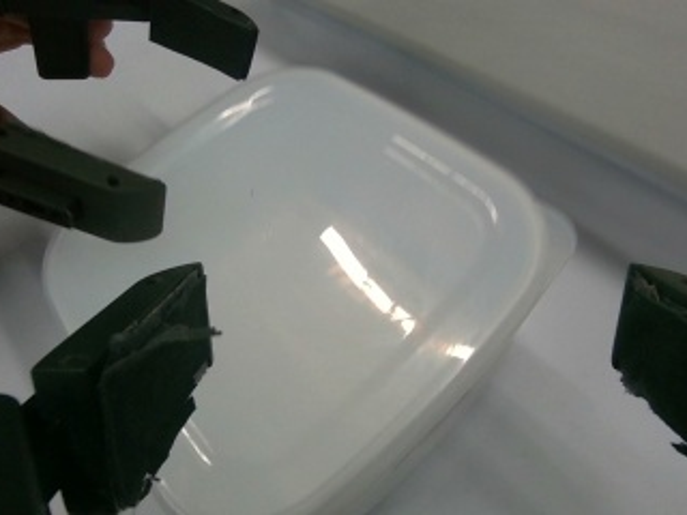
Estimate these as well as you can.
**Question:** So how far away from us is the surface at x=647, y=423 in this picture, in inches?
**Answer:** 5.4

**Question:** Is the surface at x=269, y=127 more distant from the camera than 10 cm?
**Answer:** Yes.

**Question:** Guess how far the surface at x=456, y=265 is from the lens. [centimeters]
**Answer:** 18.4

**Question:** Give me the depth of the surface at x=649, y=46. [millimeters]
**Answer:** 194

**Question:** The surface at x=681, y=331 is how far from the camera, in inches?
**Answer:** 2.8

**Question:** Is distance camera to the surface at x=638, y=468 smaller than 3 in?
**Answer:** No.

